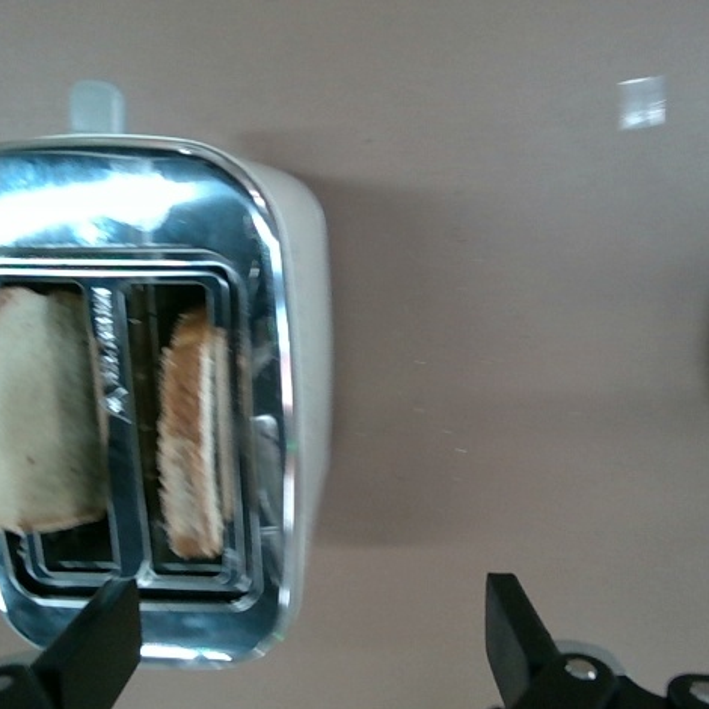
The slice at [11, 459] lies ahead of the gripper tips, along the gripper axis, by 6.3cm.
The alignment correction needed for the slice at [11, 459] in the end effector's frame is 12.2cm left and 2.2cm up.
